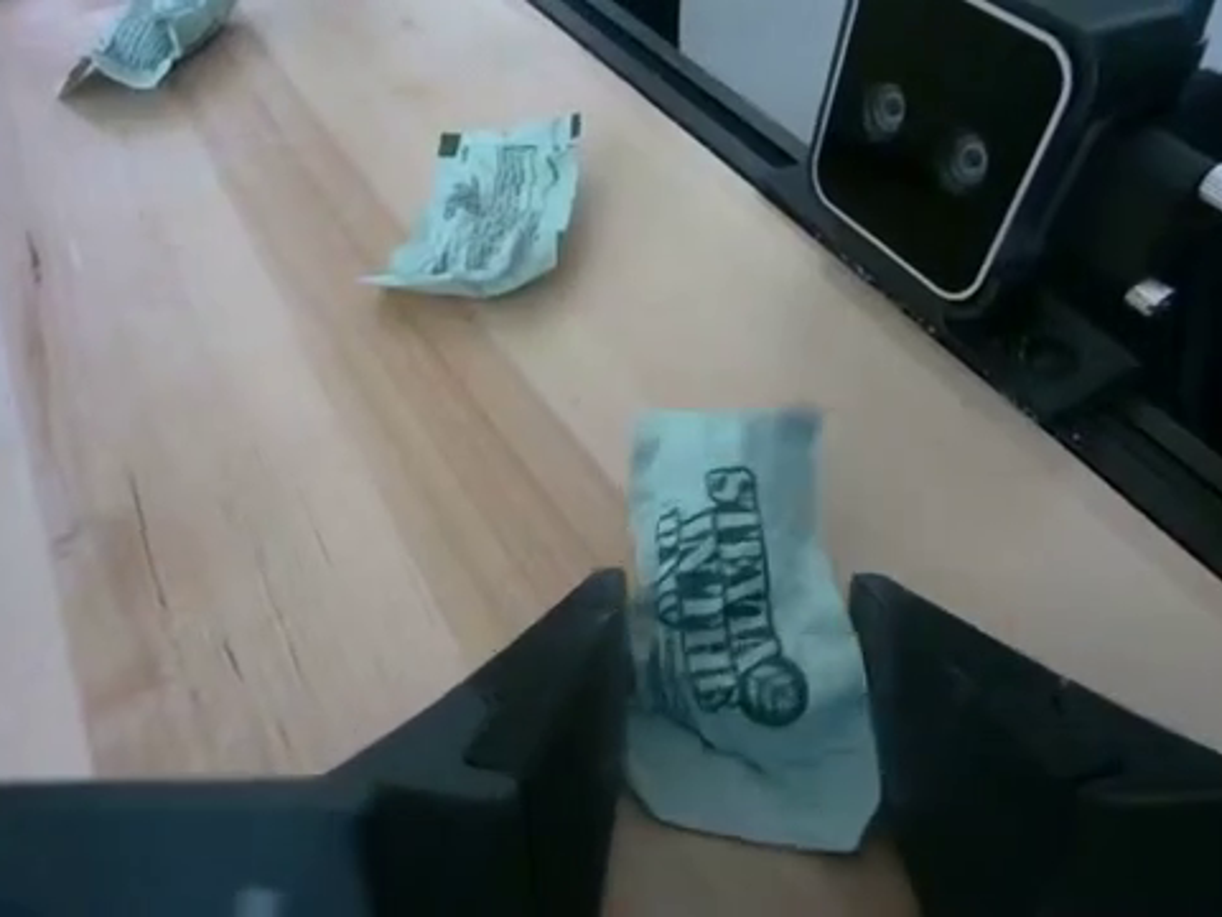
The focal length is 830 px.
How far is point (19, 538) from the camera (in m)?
0.117
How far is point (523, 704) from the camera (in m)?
0.069
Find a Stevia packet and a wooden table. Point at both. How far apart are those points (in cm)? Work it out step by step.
Stevia packet: pixel (729, 625), depth ≈ 9.6 cm
Wooden table: pixel (176, 510), depth ≈ 12.1 cm
Offset in the image plane ≈ 8.0 cm
Depth offset = 12.1 - 9.6 = 2.5 cm
Straight-line distance = √(offset in the image plane² + depth offset²) = √(8.0² + 2.5²) = 8.4 cm
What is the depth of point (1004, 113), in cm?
11.6
